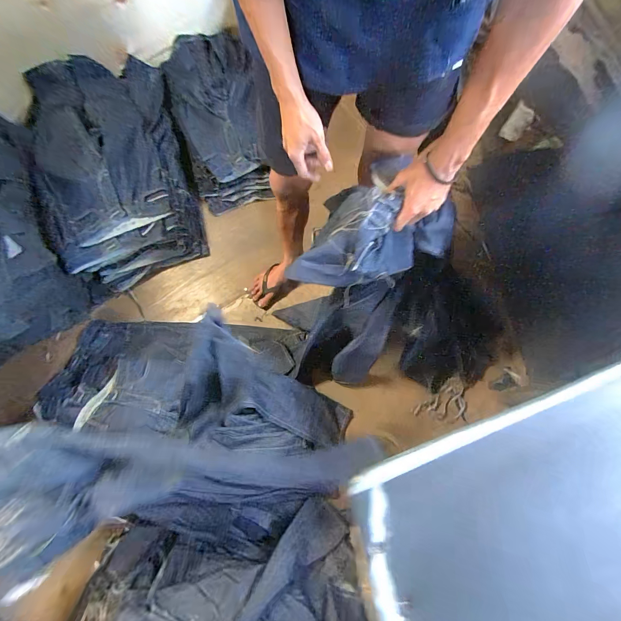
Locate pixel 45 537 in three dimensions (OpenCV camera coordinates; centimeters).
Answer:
(-48.2, 41.3, 57.5)

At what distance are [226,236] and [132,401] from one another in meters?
0.678

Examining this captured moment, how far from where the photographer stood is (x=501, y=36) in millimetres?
367

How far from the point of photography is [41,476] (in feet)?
1.768

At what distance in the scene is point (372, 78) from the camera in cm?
47.5

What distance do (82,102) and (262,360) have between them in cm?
119.1

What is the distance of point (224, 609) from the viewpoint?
780mm

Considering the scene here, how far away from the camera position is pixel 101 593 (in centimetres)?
83.2

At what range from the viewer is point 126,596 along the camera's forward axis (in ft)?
2.643

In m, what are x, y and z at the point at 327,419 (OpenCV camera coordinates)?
(0.057, 0.362, 1.053)

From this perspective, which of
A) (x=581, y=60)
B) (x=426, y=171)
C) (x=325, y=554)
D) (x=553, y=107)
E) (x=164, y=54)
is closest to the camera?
(x=426, y=171)

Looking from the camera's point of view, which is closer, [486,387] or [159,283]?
[486,387]

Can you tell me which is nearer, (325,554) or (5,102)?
(325,554)

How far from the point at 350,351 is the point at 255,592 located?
66.7 centimetres

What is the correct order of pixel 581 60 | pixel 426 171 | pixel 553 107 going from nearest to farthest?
pixel 426 171 < pixel 581 60 < pixel 553 107

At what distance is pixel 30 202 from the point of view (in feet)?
3.552

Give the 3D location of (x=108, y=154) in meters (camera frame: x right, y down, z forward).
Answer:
(-0.683, -0.527, 1.068)

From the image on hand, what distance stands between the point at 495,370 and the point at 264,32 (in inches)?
44.53

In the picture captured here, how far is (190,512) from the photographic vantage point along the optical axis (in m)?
0.862

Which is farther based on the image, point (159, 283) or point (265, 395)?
point (159, 283)

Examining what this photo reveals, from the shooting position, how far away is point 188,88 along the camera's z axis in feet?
4.166

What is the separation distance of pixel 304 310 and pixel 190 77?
105.5 centimetres

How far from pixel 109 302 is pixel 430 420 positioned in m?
1.236
